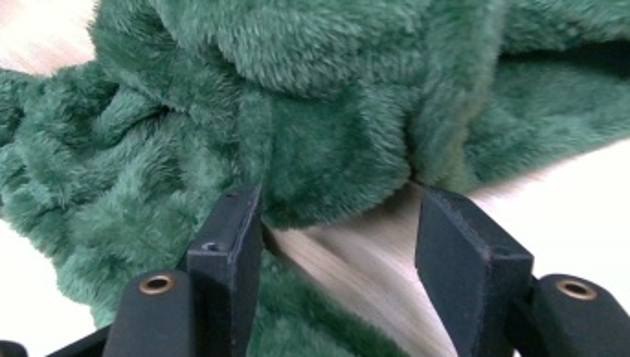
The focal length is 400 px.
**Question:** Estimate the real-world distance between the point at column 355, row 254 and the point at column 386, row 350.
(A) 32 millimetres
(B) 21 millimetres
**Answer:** A

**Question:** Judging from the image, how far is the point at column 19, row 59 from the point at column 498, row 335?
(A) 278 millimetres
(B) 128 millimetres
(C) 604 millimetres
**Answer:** A

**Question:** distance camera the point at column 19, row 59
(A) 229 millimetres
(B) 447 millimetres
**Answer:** A

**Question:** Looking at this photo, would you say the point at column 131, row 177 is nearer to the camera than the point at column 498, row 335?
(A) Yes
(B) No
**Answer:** B

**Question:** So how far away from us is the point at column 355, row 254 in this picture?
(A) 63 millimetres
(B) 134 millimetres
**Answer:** B

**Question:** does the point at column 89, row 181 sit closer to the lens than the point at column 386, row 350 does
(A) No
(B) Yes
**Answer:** A

